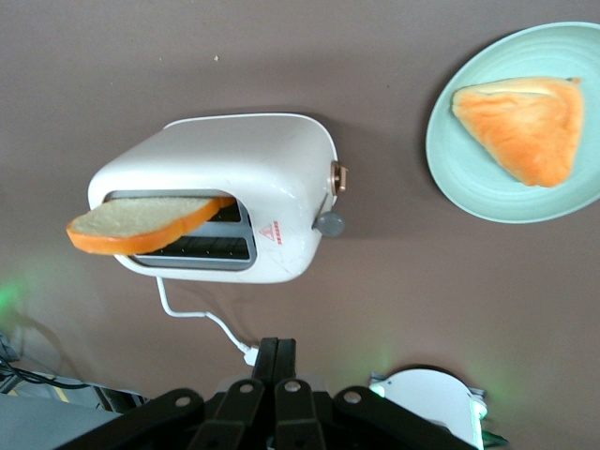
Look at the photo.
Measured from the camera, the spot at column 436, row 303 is 51.9 cm away.
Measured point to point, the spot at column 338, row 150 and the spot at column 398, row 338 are 32.1 cm apart.
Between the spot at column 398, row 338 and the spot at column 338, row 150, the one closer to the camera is the spot at column 338, row 150.
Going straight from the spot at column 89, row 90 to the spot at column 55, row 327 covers 56.9 cm.
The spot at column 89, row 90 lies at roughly 46.5 cm from the camera.
